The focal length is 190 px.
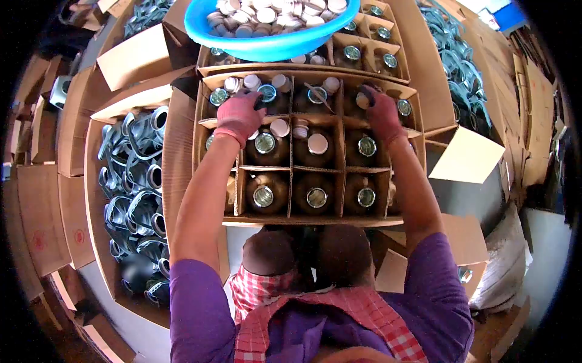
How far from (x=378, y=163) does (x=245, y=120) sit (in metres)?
0.371

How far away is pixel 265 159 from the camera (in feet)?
1.438

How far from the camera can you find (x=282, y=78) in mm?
397

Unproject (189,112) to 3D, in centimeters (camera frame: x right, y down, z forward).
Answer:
(-24.8, -17.8, 40.5)

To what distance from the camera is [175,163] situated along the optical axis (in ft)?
1.220

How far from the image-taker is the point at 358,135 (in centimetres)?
47.1

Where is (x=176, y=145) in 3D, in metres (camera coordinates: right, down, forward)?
(-0.253, -0.085, 0.367)

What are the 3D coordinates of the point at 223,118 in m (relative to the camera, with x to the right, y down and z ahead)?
(-0.121, -0.121, 0.322)

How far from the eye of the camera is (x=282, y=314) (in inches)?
8.95

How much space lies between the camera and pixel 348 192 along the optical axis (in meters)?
0.453

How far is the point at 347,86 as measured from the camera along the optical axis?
39.2 centimetres

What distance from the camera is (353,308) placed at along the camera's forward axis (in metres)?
0.201

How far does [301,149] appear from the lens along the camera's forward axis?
454 millimetres
